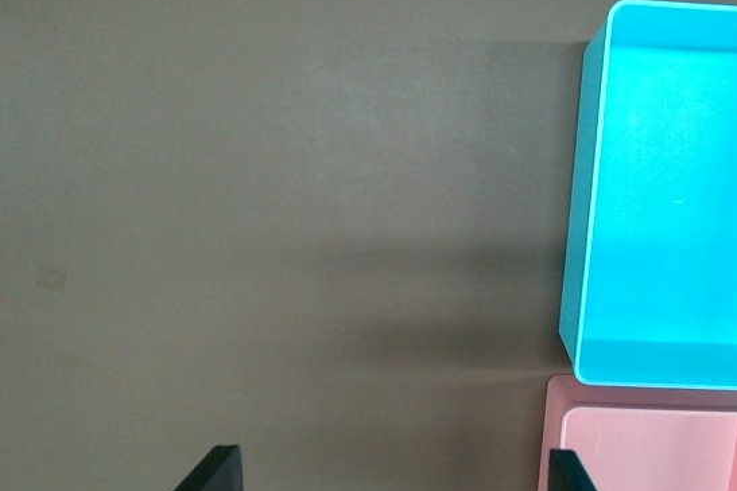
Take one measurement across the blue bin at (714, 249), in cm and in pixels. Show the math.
Physical size ~ 32.0 cm
Edge pixels: (706, 388), (725, 7)
Apparent size = sqrt((725 - 706)**2 + (388 - 7)**2) = 381 px
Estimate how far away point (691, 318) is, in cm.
55.6
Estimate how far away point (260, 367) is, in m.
0.566
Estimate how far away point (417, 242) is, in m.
0.541
